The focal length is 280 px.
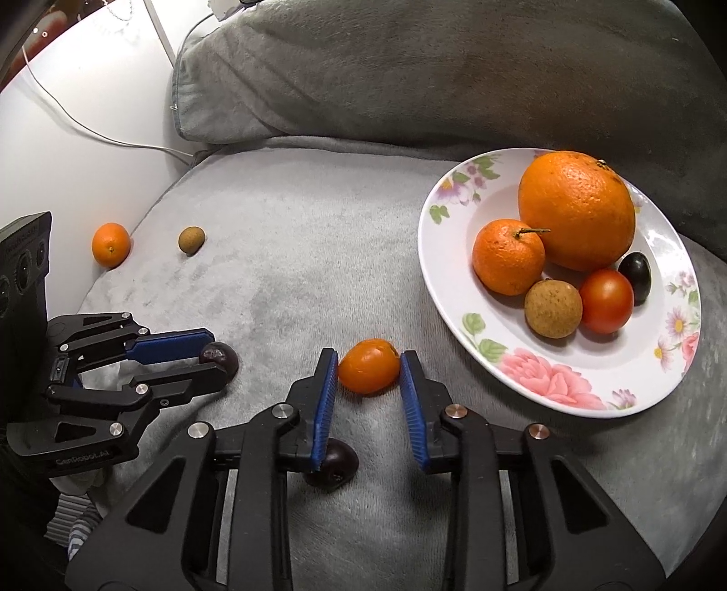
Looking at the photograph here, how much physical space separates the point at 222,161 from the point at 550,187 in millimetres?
407

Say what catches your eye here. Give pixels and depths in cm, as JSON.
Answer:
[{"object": "small orange fruit", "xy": [369, 366], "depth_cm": 11.4}, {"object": "plate", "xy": [536, 387], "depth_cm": 8.2}]

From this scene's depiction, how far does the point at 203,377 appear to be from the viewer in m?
0.126

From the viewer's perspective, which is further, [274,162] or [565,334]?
[274,162]

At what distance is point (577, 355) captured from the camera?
4.02 inches

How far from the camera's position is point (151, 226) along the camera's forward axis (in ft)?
0.986

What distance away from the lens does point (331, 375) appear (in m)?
0.103

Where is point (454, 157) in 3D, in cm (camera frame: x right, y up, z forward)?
(7.8, 11.3, 21.8)

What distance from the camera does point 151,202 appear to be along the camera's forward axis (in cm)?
34.4

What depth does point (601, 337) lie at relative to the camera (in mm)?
104

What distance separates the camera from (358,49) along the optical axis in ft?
0.531

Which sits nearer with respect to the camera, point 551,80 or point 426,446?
point 426,446

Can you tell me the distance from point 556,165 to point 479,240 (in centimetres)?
5.9

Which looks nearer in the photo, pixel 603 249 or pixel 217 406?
pixel 603 249

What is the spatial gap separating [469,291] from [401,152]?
0.565 ft

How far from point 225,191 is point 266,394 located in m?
0.248

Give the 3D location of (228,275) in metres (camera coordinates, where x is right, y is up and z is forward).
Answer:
(-0.105, 0.009, 0.197)

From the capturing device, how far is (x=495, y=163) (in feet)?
0.529
